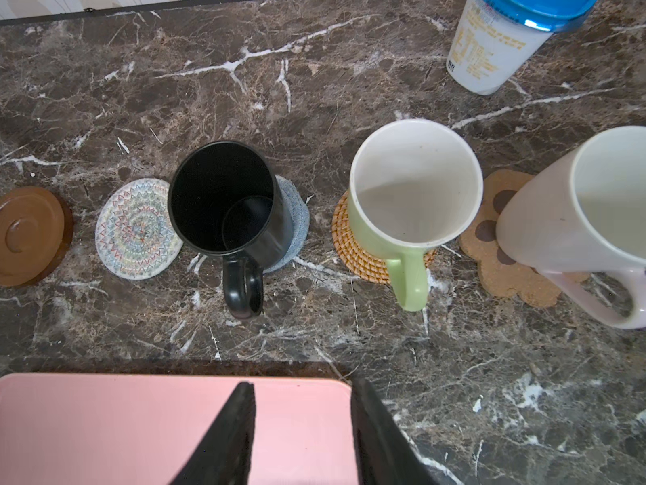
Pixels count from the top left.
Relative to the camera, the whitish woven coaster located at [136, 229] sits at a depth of 28.4 centimetres.
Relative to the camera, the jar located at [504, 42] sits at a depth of 25.1 centimetres.
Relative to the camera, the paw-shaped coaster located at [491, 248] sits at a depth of 27.5 centimetres.
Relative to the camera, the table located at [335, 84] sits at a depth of 32.3 centimetres.
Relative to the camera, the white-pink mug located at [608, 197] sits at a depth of 22.5 centimetres.
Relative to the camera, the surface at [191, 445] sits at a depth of 24.6 centimetres.
